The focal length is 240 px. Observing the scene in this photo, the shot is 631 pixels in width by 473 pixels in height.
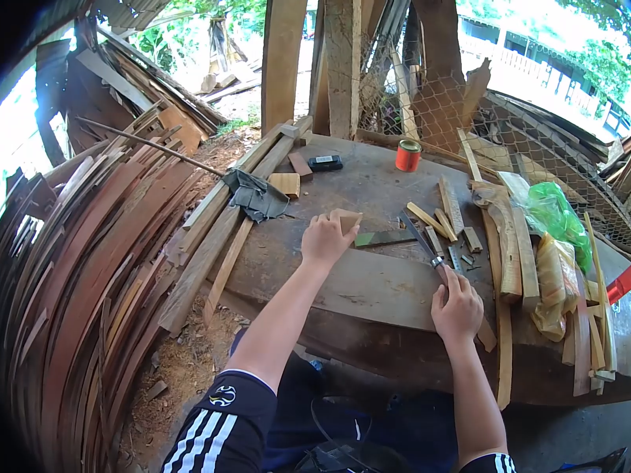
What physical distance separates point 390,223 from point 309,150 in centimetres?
41.6

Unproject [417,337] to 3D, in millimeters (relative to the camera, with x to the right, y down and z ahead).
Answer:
(201, 201, 421)

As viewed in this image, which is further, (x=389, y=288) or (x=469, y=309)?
(x=389, y=288)

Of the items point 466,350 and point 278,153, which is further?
point 278,153

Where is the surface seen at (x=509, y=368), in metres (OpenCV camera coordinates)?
(0.385, 0.266, 0.315)

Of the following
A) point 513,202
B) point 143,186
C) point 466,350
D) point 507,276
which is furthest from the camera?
point 143,186

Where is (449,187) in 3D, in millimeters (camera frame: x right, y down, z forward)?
(388, -147, 623)

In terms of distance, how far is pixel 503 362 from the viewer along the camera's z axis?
32.9 cm

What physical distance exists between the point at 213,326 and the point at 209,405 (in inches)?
44.90

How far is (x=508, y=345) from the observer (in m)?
0.346

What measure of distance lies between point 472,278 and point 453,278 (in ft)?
0.441

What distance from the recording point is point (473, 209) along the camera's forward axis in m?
0.618

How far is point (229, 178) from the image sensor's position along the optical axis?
2.278 feet

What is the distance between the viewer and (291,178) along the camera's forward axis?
0.679 m

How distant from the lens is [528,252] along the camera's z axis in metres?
0.402

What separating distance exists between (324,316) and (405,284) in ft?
0.583

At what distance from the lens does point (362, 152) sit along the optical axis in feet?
2.643

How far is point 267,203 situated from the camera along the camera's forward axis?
0.639 meters

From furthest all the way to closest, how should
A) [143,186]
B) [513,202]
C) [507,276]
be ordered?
[143,186] > [513,202] > [507,276]

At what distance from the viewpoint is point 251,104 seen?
3227 mm

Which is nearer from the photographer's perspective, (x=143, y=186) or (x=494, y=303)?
(x=494, y=303)

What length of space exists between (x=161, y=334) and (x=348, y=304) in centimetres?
126.5

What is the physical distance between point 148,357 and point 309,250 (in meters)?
1.340
